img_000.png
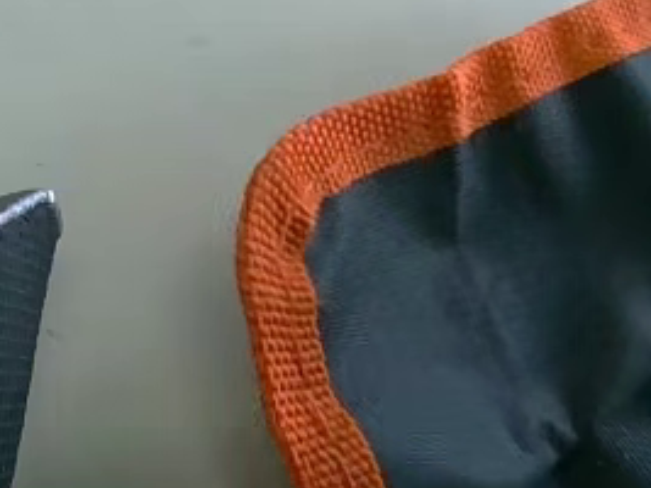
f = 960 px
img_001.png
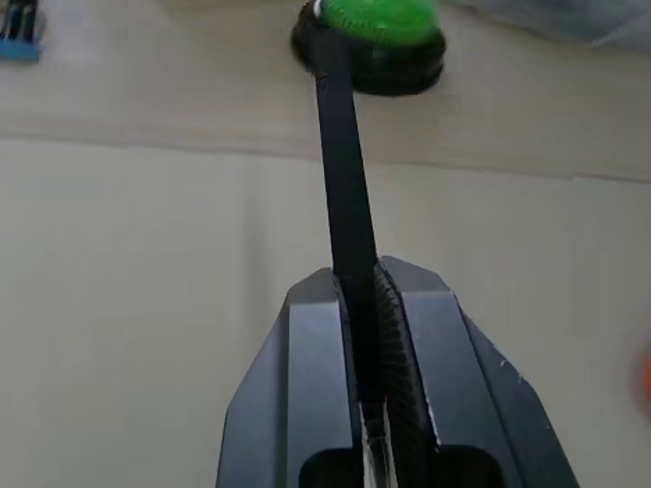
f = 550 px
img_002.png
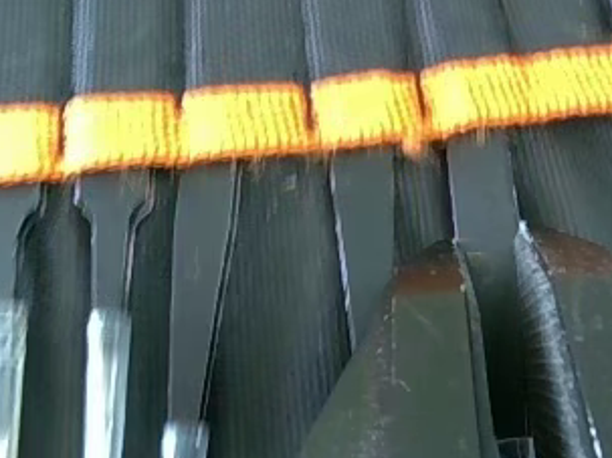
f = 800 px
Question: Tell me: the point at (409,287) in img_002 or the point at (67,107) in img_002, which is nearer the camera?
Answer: the point at (409,287) in img_002

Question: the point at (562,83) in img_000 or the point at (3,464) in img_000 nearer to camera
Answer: the point at (3,464) in img_000

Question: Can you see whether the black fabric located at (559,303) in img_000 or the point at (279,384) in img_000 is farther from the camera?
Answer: the black fabric located at (559,303) in img_000

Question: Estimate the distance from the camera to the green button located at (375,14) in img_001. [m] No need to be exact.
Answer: 0.26 m

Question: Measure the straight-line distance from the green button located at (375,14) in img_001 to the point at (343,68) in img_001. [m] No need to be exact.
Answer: 0.16 m

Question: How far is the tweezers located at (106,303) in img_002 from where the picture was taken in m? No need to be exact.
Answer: 0.10 m

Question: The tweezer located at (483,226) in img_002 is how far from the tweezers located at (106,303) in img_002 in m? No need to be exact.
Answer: 0.05 m

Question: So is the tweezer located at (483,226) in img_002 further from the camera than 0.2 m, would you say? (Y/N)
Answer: N

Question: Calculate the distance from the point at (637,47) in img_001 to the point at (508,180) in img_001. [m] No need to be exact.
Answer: 0.16 m

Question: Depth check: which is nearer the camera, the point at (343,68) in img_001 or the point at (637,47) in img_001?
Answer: the point at (343,68) in img_001

